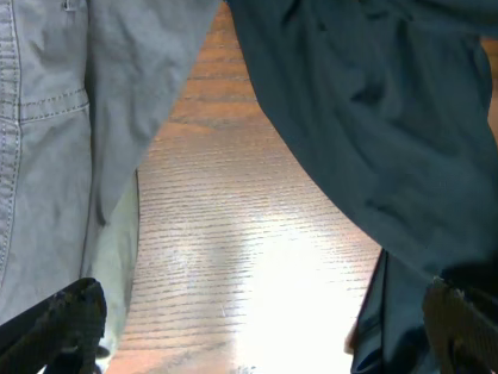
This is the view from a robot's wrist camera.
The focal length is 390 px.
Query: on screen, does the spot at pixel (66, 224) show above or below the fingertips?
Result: Above
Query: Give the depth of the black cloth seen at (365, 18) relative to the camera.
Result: 276 mm
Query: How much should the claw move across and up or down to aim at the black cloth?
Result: Right by 71 mm and up by 42 mm
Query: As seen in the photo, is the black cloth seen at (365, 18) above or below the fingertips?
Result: Above
